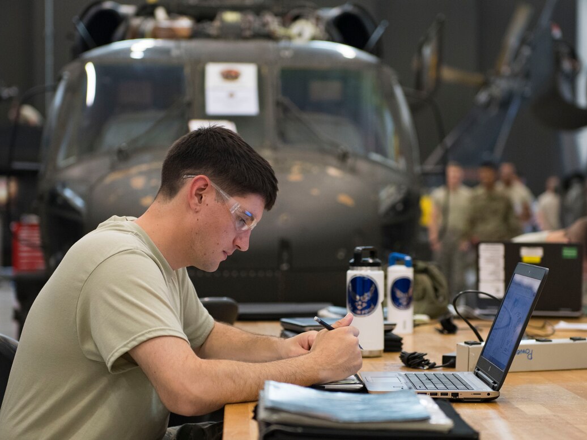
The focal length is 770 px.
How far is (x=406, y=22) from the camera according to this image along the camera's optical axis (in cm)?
1489

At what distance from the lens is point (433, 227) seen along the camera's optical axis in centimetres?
967

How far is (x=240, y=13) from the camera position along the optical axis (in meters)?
5.66

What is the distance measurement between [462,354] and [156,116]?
10.7 ft

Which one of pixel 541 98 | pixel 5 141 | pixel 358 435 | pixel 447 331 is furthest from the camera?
pixel 5 141

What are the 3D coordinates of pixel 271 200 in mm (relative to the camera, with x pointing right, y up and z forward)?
(-59, 52, 2014)

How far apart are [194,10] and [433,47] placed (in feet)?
6.40

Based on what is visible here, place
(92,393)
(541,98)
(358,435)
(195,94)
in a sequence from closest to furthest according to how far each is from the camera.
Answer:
1. (358,435)
2. (92,393)
3. (195,94)
4. (541,98)

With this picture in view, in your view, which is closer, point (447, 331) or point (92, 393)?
point (92, 393)

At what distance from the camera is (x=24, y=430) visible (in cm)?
178

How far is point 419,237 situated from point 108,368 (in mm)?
3583

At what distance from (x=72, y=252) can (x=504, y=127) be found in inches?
544

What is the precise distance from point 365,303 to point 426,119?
13410 millimetres

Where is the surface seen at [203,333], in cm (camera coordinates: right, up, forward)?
(-28, -35, 236)

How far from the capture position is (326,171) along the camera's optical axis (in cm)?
469

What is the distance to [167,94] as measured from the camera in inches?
195

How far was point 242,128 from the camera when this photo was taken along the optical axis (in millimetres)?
4866

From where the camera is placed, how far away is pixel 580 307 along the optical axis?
10.6 feet

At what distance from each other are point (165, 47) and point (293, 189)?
143cm

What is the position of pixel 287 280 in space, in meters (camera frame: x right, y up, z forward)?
(-0.03, -0.35, 4.43)

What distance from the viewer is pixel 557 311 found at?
3240 millimetres

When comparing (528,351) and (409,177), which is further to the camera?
(409,177)

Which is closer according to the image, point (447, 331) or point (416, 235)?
point (447, 331)
